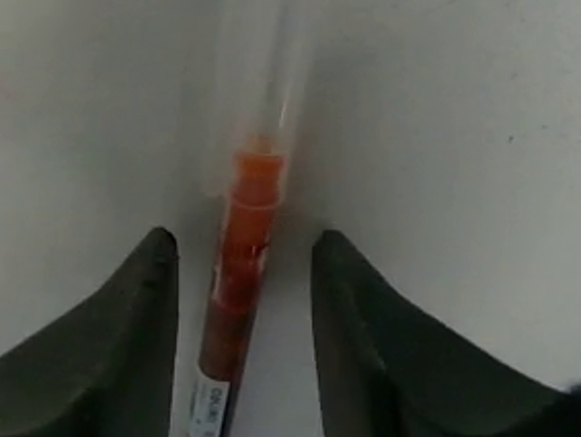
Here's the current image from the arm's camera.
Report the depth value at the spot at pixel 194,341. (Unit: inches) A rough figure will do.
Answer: About 7 inches.
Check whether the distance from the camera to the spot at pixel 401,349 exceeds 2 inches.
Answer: Yes.
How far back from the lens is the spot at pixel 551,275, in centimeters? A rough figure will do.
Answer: About 15 centimeters.
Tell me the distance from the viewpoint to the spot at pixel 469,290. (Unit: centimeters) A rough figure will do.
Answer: About 15 centimeters.
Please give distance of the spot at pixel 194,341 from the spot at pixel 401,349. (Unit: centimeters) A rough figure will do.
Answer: About 8 centimeters.
